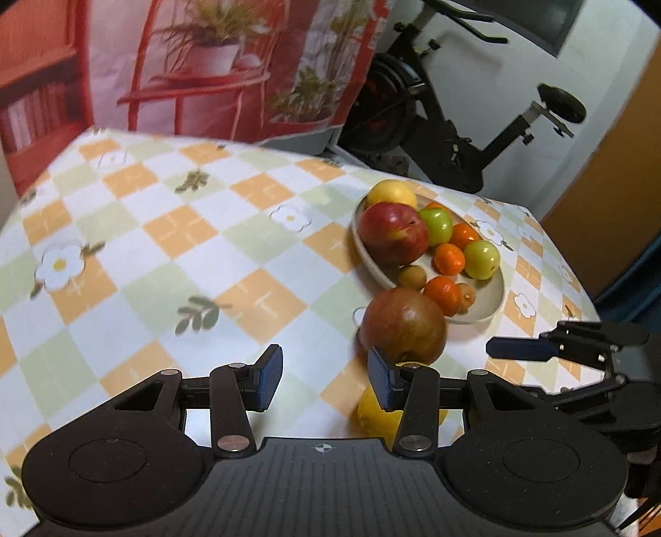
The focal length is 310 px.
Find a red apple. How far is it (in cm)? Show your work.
Position in the image: (393, 234)
Edge pixels: (374, 205), (412, 262)
Size in the image = √((412 - 374)² + (262 - 205)²) = 69 px
Actual size ≈ 6.3 cm
Depth = focal length · actual size / size in the image = 310 · 6.3 / 69 = 28.3 cm
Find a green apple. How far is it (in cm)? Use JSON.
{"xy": [437, 220], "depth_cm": 31.6}
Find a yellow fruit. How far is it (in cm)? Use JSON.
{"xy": [393, 191], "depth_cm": 30.9}
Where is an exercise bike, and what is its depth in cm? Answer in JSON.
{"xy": [384, 120], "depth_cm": 119.6}
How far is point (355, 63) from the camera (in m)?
0.95
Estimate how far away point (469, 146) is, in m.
1.03
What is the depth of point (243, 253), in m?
0.27
